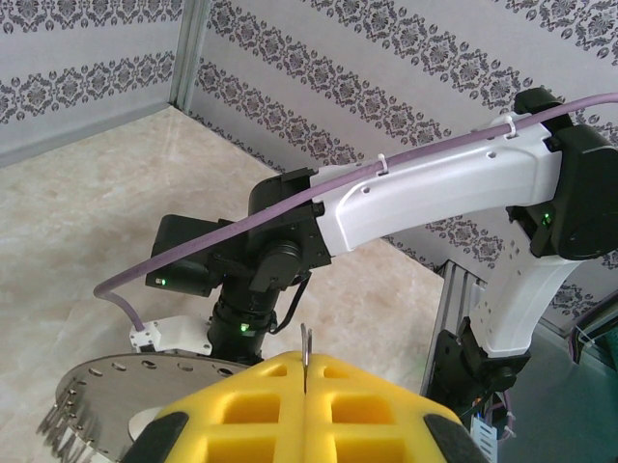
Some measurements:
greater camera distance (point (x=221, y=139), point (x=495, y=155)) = Point (x=221, y=139)
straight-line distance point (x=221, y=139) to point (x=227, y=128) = 9.1 centimetres
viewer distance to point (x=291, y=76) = 78.6 centimetres
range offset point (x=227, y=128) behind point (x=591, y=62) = 34.0 centimetres
